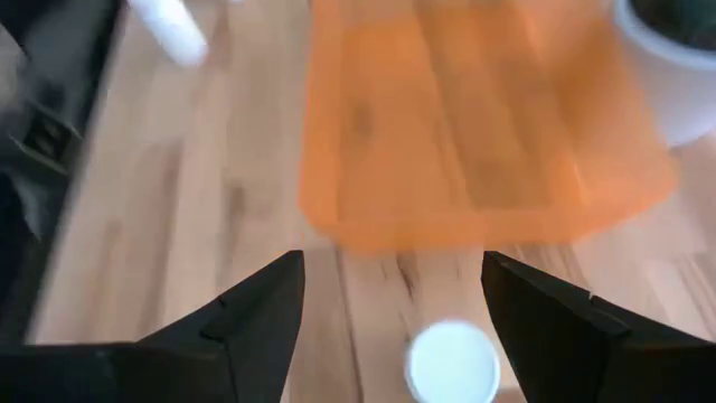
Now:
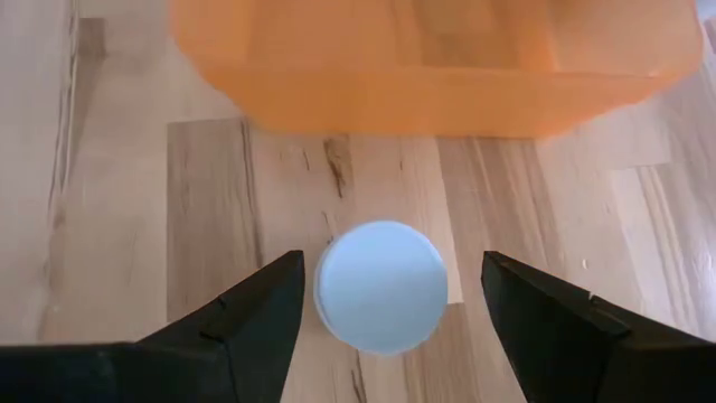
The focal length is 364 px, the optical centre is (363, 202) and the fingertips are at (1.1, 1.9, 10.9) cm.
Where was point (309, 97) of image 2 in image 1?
[384, 232]
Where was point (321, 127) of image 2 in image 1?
[393, 246]
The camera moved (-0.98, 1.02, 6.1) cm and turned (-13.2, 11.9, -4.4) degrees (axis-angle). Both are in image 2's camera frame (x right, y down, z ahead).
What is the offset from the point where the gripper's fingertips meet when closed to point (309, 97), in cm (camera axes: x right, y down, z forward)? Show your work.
Same point in image 1: (384, 232)
Lens distortion: small
Corrected for the turn = (384, 232) rotated by (13.2, -11.9, 4.4) degrees = (308, 146)
Shift in y = 146 − 97 = 49 px
Pixels from centre = 146 − 202 = -56 px
Depth = (focal length × move down − pixels from centre × move ahead) ÷ shift = (364 × 1.02 − (-56) × 6.1) ÷ 49 = (371.28 − (-341.6)) ÷ 49 = 712.88 ÷ 49 = 14.5 cm
Right of the camera = (x − centre x) × depth ÷ focal length = (309 − 363) × 14.5 ÷ 364 = -2.2 cm
Down from the camera = (y − centre y) × depth ÷ focal length = (97 − 202) × 14.5 ÷ 364 = -4.2 cm
Offset = (right, down, depth) − fingertips = (-2.2, -4.2, 14.5) − (1.1, 1.9, 10.9) = (-3.3, -6.1, 3.6) cm
Between the fingers? no
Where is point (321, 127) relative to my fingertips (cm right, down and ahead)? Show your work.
Same point in image 1: (393, 246)
Lens distortion: small
Corrected for the turn = (393, 246) rotated by (13.2, -11.9, 4.4) degrees = (317, 161)
Shift in y = 161 − 127 = 34 px
Pixels from centre = 161 − 202 = -41 px
Depth = (focal length × move down − pixels from centre × move ahead) ÷ shift = (364 × 1.02 − (-41) × 6.1) ÷ 34 = (371.28 − (-250.1)) ÷ 34 = 621.38 ÷ 34 = 18.3 cm
Right of the camera = (x − centre x) × depth ÷ focal length = (321 − 363) × 18.3 ÷ 364 = -2.1 cm
Down from the camera = (y − centre y) × depth ÷ focal length = (127 − 202) × 18.3 ÷ 364 = -3.8 cm
Offset = (right, down, depth) − fingertips = (-2.1, -3.8, 18.3) − (1.1, 1.9, 10.9) = (-3.2, -5.7, 7.4) cm
Between the fingers? no
